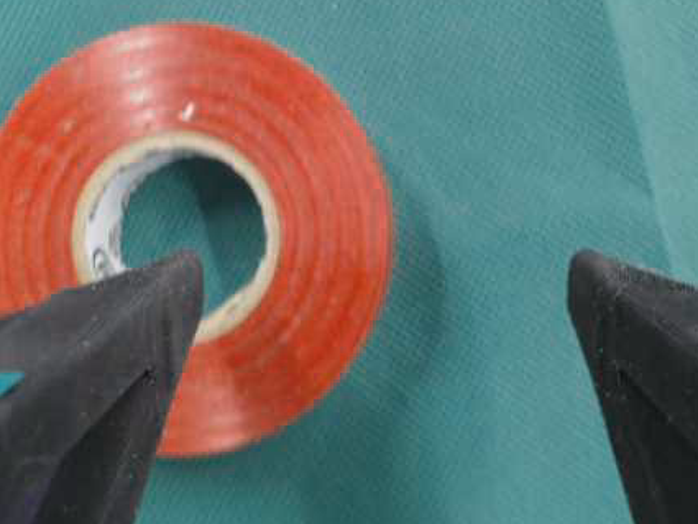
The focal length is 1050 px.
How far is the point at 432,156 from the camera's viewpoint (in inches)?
7.66

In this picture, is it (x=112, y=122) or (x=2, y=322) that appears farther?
(x=112, y=122)

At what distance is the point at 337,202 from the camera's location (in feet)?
0.579

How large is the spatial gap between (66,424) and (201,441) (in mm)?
69

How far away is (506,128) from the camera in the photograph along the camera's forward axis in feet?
0.634

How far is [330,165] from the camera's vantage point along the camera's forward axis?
0.176 metres

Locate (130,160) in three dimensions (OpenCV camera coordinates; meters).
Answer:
(-0.038, -0.018, 0.181)

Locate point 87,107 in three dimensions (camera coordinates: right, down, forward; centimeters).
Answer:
(-4.5, -2.7, 18.0)

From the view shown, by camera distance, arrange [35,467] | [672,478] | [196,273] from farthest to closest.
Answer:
[196,273], [672,478], [35,467]

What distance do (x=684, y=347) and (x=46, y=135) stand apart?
0.115 m

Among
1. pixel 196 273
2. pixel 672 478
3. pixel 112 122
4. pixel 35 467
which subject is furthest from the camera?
pixel 112 122

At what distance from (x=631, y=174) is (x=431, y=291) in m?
0.042

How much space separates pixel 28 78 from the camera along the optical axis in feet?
0.664

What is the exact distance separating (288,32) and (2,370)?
0.109 m

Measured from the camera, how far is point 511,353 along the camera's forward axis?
19.3 centimetres

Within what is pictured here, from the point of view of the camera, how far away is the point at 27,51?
0.664ft

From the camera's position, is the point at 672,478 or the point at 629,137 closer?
the point at 672,478

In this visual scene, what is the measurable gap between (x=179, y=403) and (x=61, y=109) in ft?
0.180

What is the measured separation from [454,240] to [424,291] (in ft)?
0.036

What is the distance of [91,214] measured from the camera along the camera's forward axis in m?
0.183

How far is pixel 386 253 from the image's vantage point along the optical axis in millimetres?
176

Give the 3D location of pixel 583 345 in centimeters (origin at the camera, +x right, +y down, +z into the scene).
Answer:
(3.5, 1.3, 15.7)
